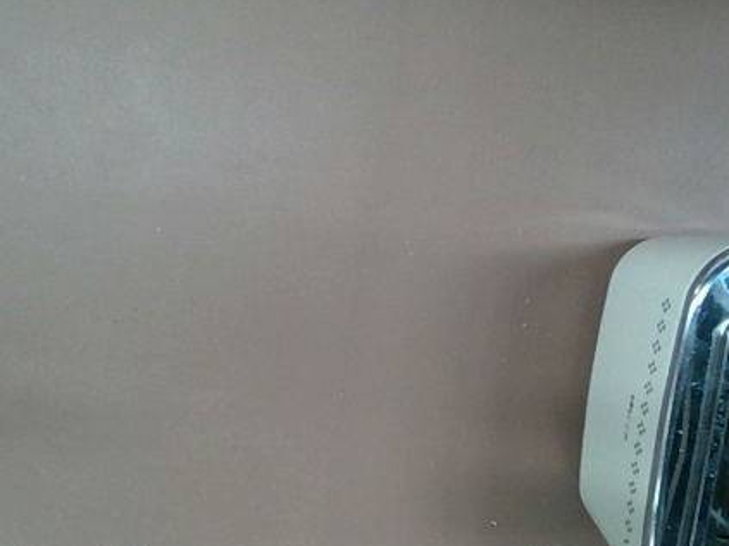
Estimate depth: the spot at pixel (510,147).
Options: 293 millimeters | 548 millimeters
548 millimeters

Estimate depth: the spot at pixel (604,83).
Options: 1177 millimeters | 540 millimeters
540 millimeters

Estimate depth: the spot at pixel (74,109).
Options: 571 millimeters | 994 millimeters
571 millimeters

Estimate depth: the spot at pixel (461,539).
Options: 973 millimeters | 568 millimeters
568 millimeters

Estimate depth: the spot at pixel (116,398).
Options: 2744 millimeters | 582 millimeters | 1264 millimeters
582 millimeters

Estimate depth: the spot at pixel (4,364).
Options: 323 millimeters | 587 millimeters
587 millimeters

